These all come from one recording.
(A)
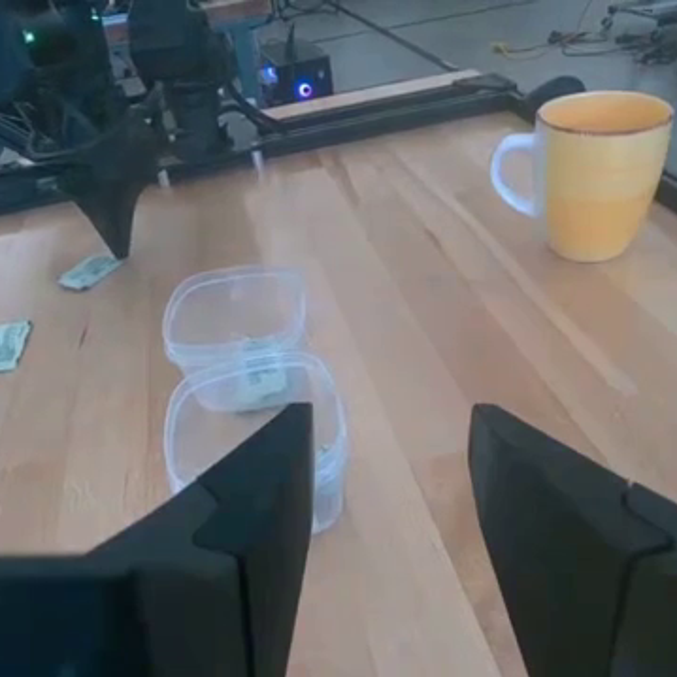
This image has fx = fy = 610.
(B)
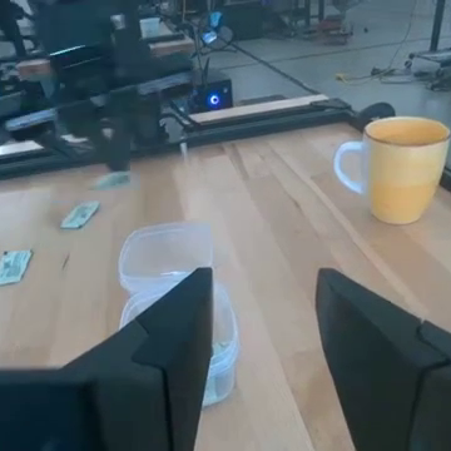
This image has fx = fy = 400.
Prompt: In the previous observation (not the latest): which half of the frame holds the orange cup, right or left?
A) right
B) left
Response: A

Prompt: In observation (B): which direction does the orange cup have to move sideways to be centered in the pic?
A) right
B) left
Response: B

